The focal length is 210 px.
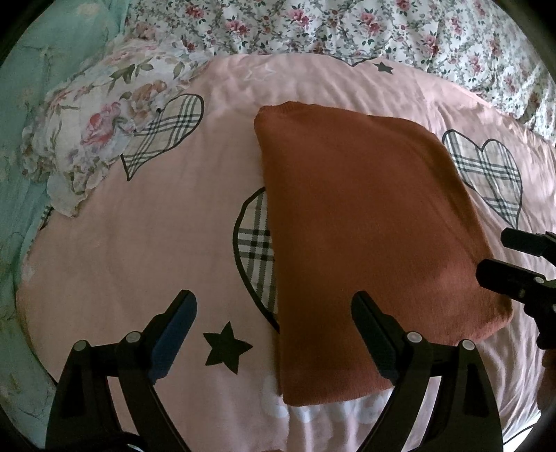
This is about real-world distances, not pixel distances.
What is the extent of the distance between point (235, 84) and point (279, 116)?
0.17m

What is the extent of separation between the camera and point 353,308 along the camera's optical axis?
0.360 feet

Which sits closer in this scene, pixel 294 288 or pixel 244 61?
pixel 294 288

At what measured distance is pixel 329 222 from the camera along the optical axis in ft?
0.55

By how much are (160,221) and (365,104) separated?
1.112ft

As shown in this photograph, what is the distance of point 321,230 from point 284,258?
0.04 metres

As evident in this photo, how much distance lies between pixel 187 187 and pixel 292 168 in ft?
0.46

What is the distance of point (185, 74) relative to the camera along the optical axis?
1.113 feet

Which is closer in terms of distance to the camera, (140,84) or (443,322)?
(443,322)

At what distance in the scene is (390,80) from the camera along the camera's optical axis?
0.28 m

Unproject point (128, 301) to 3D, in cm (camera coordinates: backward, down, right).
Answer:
(-19.1, 7.7, -16.3)

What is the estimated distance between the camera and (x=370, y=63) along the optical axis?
0.978ft

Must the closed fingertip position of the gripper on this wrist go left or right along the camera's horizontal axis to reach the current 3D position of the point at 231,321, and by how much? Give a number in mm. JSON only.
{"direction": "left", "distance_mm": 38}

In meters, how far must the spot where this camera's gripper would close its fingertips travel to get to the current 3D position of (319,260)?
0.04

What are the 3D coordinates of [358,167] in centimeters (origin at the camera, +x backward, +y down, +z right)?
(-19.1, -6.4, 8.2)

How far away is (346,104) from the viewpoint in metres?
0.27

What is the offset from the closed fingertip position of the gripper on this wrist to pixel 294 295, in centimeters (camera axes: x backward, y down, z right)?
(-2.1, 1.0, 1.5)

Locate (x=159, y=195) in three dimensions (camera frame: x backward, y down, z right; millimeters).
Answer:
(-252, -50, -151)

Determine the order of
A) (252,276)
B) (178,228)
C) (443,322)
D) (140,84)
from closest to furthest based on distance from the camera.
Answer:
(443,322) < (252,276) < (178,228) < (140,84)

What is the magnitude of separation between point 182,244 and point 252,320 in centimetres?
11.0

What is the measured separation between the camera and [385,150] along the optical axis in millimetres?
198

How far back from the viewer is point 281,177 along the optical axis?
19.1 cm

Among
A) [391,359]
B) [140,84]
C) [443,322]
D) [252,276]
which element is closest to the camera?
[391,359]

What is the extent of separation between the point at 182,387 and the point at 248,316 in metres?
0.10

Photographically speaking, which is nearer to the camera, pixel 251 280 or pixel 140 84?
pixel 251 280

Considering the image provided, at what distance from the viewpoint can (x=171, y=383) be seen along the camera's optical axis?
0.15 m

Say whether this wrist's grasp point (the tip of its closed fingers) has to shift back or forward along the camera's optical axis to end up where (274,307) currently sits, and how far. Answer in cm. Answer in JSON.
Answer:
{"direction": "forward", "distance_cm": 5.2}
